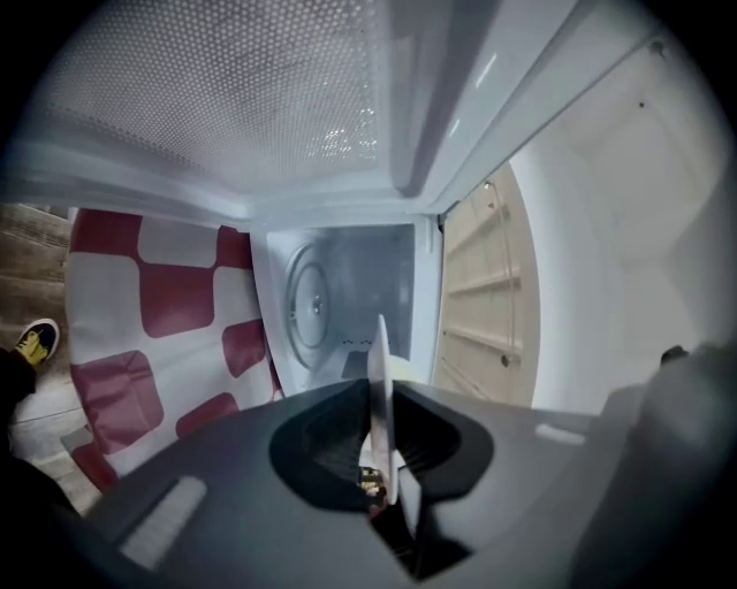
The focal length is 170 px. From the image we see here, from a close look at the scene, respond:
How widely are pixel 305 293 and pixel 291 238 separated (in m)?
0.099

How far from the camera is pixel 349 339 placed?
1.634 feet

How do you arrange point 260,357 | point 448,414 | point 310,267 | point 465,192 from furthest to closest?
point 310,267, point 260,357, point 465,192, point 448,414

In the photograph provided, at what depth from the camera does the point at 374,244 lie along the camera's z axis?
435 millimetres

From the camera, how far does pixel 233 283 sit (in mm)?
188

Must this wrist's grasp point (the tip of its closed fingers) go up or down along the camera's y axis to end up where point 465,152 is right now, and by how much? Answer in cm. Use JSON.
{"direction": "up", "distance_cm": 12.2}

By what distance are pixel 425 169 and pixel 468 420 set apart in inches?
4.97

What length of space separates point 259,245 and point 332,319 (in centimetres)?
29.1

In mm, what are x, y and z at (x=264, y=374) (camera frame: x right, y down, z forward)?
(-168, 127, 234)

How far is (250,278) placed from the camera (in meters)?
0.219

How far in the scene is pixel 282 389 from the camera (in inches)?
9.90

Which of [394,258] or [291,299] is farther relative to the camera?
[394,258]

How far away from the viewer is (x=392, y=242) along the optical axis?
427mm

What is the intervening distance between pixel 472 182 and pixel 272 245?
0.230 meters

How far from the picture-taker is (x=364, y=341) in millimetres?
494

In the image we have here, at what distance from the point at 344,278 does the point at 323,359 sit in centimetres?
21.6

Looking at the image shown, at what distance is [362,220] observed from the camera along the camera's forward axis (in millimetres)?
180

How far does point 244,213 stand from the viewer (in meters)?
0.138

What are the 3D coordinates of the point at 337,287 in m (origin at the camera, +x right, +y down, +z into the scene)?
(-0.092, -0.019, 0.472)

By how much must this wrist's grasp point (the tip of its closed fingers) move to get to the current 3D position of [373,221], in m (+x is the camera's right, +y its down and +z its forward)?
(-0.005, -0.133, 0.071)

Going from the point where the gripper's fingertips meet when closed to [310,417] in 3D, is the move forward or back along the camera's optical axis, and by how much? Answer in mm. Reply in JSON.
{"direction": "back", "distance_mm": 50}

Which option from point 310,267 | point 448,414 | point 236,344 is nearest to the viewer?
point 448,414

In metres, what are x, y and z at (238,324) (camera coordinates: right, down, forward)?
(-0.175, 0.041, 0.195)

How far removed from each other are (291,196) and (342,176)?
51 mm

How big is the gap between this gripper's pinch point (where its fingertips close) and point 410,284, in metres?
0.125

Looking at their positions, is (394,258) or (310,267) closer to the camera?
(310,267)
